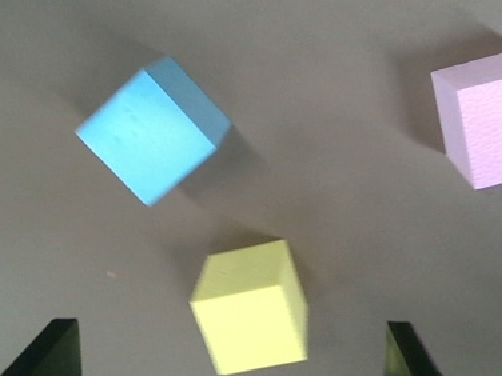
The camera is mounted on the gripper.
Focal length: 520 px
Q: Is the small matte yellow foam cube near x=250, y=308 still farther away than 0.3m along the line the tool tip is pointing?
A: no
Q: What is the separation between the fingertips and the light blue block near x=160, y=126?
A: 0.166m
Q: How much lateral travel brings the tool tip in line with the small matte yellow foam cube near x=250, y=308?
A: 0.001m to the right
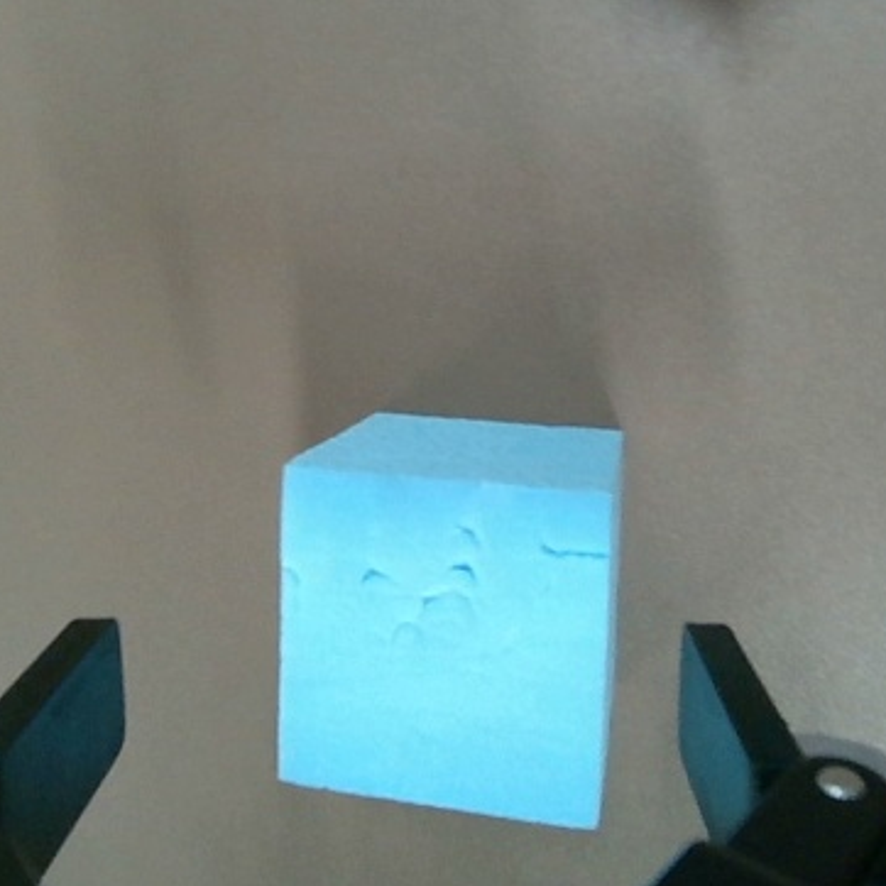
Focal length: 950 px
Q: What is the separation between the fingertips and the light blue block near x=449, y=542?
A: 0.025m
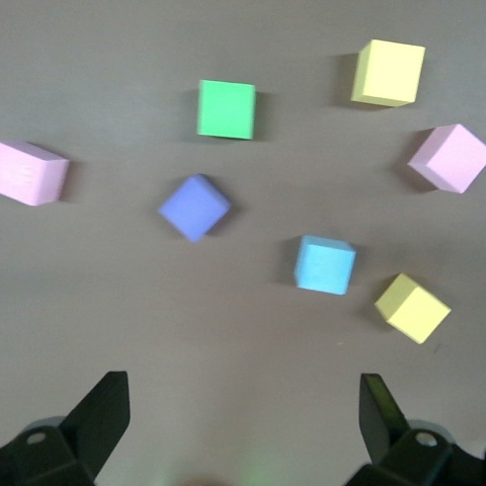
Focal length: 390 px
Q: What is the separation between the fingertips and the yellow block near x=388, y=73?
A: 0.416m
